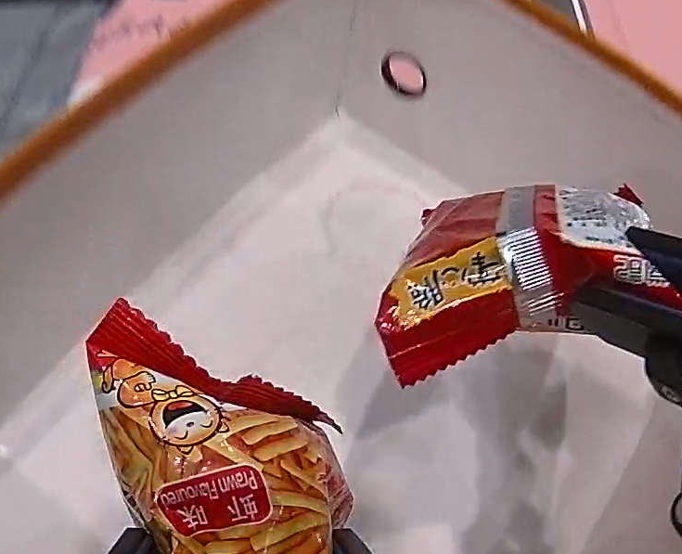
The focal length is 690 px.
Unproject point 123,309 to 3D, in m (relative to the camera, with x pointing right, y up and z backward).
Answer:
(-0.043, -0.006, -0.135)

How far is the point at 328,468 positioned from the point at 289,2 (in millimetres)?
177

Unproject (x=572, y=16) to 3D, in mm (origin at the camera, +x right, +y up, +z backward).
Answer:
(167, 188, -451)

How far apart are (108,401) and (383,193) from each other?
21.7 cm

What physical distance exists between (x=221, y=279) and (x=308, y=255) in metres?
0.04

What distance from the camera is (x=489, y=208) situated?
17.9 centimetres

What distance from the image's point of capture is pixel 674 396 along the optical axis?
12.5 centimetres

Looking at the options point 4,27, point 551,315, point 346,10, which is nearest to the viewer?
point 551,315

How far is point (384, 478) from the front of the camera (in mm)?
255

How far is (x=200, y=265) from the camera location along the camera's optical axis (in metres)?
0.29

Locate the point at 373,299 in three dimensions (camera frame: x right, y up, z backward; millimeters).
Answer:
(14, -9, -296)

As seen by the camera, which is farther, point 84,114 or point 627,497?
point 627,497

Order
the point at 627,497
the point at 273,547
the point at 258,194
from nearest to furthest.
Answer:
the point at 273,547, the point at 627,497, the point at 258,194

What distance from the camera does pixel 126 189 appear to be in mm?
226

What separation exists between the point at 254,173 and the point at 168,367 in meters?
0.19

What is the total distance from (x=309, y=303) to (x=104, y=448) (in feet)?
0.34

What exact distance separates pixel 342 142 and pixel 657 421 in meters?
0.20

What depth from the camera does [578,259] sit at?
158mm

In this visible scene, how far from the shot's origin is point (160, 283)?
282 mm

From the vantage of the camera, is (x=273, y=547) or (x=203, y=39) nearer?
(x=273, y=547)

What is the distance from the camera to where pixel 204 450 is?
0.407ft

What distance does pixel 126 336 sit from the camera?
0.13 metres
